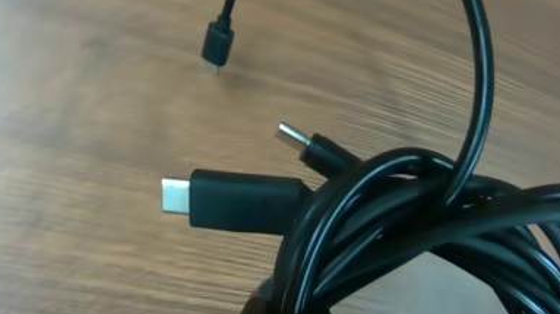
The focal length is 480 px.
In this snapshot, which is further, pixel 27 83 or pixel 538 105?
pixel 538 105

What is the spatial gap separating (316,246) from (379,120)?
165mm

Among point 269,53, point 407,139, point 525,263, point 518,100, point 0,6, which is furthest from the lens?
point 518,100

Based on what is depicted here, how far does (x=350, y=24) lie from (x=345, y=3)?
10 millimetres

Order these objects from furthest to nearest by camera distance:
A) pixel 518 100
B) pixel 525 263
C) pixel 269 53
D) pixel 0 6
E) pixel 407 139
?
pixel 518 100, pixel 407 139, pixel 269 53, pixel 0 6, pixel 525 263

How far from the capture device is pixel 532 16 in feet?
0.898

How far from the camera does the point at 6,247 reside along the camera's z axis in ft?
0.627

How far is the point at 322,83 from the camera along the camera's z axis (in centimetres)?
23.3

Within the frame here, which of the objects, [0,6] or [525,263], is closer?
[525,263]

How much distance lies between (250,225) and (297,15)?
0.492ft

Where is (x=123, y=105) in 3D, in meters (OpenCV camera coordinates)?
(-0.067, -0.022, 0.205)

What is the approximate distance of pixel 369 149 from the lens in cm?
24.0

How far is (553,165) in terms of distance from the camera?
277 millimetres

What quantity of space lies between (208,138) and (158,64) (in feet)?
0.127

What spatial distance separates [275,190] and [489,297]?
209mm

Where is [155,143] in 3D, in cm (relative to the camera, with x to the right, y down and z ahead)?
(-5.4, -0.6, 20.9)

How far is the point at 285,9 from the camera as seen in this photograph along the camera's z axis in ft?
0.747

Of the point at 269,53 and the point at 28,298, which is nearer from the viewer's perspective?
the point at 28,298

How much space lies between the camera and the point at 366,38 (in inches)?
9.47

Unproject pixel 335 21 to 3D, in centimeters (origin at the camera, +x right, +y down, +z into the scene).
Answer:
(2.8, -6.8, 23.5)

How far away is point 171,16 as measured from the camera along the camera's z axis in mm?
212

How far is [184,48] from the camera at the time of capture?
213mm
